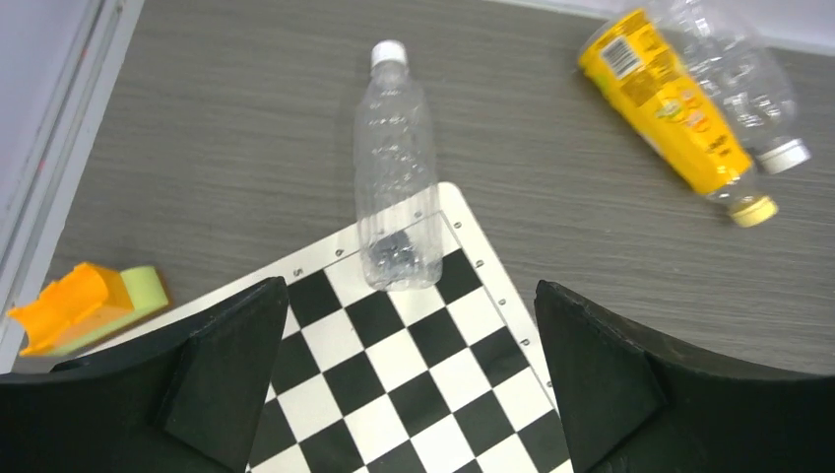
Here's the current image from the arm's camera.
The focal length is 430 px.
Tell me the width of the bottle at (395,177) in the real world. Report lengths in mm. 64 millimeters.
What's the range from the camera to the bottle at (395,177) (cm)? 32.5 centimeters.
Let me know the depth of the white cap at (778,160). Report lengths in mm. 383 millimeters.
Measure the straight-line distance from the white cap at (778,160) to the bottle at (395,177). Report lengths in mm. 351 millimeters.
